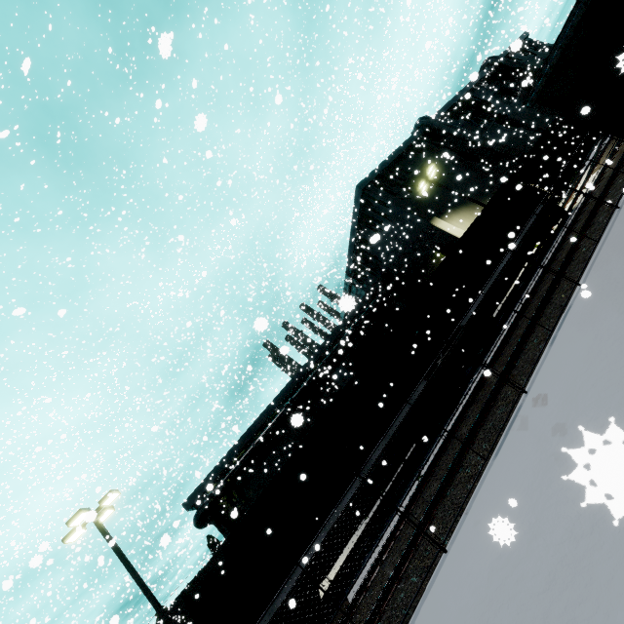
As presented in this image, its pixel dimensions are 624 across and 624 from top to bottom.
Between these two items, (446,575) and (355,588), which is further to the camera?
(355,588)

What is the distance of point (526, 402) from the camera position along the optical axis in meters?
7.40

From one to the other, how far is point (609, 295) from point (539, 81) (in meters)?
5.10

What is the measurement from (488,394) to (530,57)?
5653cm

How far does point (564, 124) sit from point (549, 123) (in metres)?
1.57

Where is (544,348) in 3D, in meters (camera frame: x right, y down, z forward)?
(6.31, 0.99, 8.47)

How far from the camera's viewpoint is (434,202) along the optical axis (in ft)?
98.0

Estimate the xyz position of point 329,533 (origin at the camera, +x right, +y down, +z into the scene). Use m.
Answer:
(0.59, 7.63, 10.73)

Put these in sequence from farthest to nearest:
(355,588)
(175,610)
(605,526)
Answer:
(175,610), (355,588), (605,526)

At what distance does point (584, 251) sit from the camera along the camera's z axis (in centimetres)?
1068

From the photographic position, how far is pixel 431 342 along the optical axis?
14648mm

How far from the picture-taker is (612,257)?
8930mm

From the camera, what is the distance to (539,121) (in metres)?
35.9

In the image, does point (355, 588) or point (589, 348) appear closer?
point (589, 348)

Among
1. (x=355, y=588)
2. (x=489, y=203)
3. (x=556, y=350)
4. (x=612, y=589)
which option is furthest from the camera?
(x=489, y=203)

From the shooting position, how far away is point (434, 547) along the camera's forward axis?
668 cm

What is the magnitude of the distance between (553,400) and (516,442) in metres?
1.15

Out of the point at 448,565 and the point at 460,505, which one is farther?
the point at 460,505

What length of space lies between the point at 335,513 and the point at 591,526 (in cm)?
880

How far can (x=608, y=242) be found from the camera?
31.8 ft

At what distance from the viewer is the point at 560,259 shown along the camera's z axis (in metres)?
13.0

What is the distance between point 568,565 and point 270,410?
89.4 feet

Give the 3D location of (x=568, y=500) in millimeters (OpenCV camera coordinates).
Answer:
(3664, 2690, 4449)
